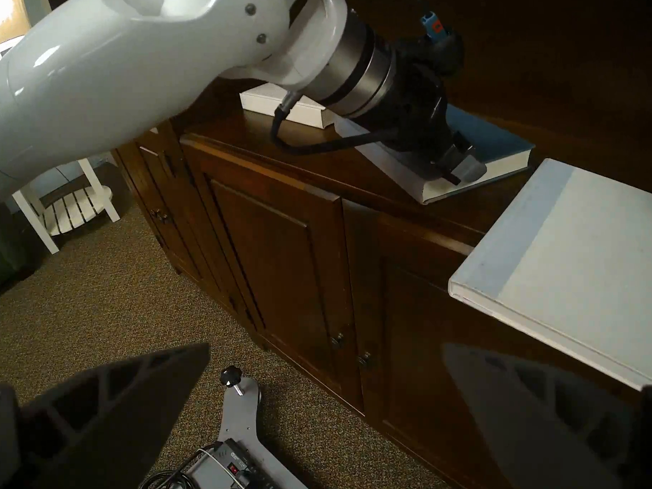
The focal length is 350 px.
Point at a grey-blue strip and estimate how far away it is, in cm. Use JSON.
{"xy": [517, 227], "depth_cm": 30.3}
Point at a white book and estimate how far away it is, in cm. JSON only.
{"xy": [596, 266], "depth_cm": 25.6}
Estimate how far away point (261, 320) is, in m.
0.967
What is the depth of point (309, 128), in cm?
57.6
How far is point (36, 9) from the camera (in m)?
1.405
